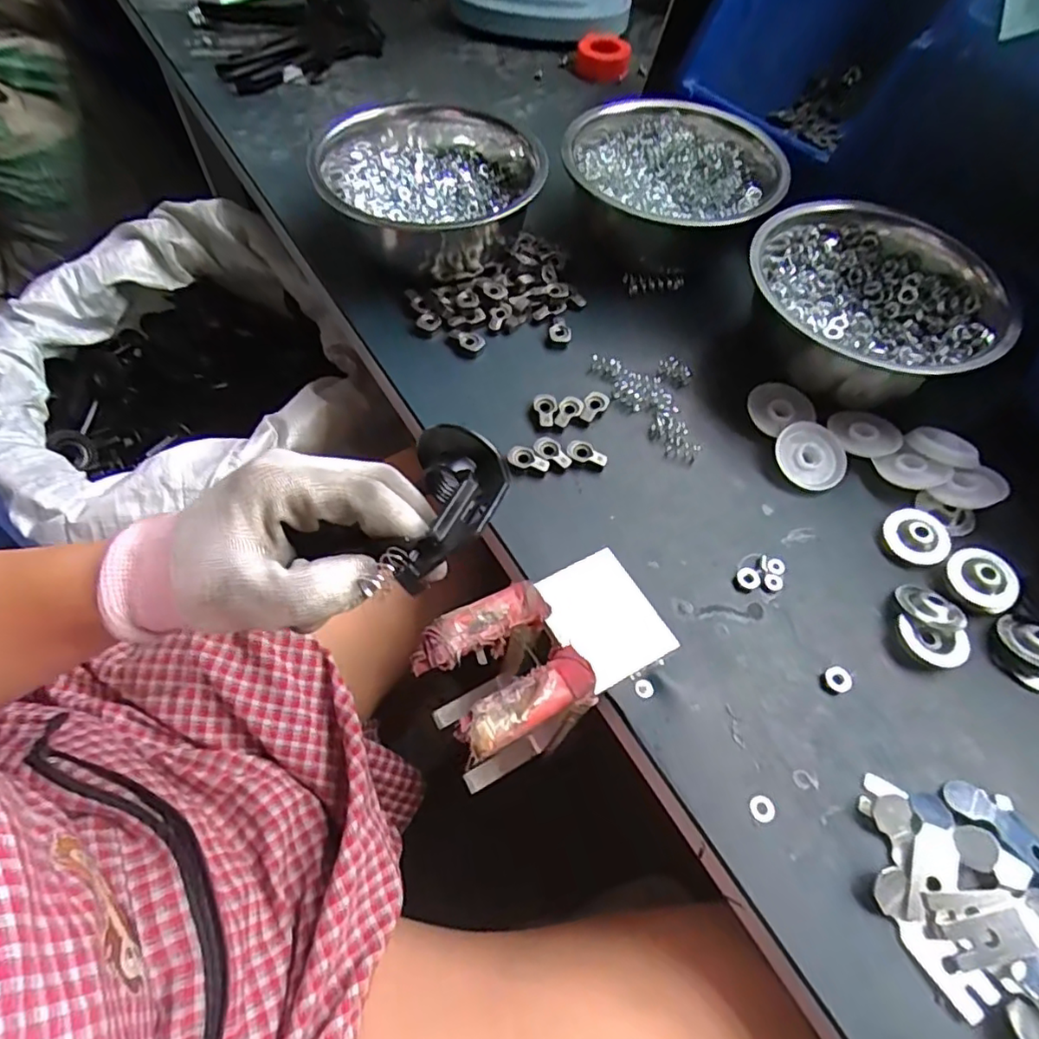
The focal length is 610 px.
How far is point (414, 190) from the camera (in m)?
0.463
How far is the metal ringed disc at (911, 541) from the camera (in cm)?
39.6
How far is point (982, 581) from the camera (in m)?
0.367
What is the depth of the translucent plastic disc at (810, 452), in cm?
42.4
